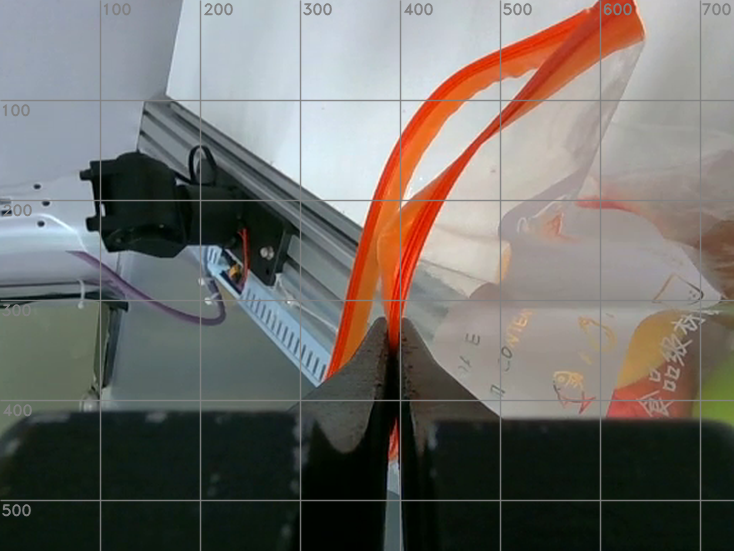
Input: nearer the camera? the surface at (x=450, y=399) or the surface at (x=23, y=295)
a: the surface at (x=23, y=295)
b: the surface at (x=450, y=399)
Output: b
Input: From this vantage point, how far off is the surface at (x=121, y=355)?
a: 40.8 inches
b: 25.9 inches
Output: a
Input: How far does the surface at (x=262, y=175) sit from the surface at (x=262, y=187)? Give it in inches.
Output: 0.7 inches
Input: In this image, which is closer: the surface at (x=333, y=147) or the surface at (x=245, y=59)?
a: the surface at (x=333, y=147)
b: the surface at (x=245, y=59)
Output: a
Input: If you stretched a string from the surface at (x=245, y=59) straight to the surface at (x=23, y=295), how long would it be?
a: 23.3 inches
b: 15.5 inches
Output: a
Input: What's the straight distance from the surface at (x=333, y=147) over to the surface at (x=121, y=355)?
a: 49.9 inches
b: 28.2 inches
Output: b
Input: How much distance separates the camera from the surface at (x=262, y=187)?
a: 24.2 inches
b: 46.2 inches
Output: a
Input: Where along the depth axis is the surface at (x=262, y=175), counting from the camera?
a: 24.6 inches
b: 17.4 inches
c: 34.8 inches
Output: a
